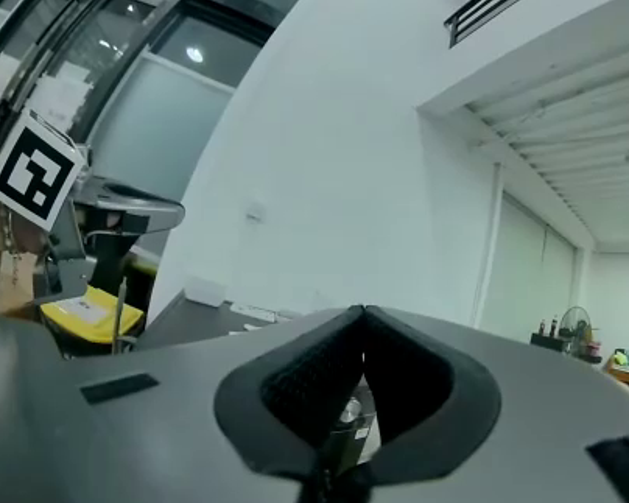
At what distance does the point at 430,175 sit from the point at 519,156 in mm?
1412

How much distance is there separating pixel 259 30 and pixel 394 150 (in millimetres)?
1409

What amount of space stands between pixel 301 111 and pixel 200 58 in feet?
3.054

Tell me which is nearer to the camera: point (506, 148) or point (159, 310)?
point (159, 310)

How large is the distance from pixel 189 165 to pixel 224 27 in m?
1.127

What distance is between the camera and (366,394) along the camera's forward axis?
0.597m

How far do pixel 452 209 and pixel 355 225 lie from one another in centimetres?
89.8

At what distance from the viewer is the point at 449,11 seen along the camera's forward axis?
4.719 feet

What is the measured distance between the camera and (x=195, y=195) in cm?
117.2

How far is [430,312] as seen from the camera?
1.695 metres

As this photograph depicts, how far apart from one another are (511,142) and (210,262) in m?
2.782

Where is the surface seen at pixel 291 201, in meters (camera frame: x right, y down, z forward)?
(-0.132, -0.275, 1.317)

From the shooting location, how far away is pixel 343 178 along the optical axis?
137.5cm

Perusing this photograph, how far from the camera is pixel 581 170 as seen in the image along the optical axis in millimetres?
1439

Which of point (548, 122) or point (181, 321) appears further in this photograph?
point (548, 122)

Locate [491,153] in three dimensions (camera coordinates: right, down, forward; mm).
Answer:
(1714, -901, 1728)

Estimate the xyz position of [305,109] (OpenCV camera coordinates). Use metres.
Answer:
(-0.081, -0.838, 1.252)

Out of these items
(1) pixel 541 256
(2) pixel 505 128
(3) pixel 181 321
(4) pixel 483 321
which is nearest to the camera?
(3) pixel 181 321

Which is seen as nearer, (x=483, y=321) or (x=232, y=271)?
(x=232, y=271)

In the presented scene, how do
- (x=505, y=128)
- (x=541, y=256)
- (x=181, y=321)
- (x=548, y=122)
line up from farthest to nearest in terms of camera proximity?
(x=541, y=256) → (x=505, y=128) → (x=548, y=122) → (x=181, y=321)

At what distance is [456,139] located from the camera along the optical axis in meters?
1.616

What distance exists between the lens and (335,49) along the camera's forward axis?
122.5 centimetres

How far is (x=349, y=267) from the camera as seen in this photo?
1459mm
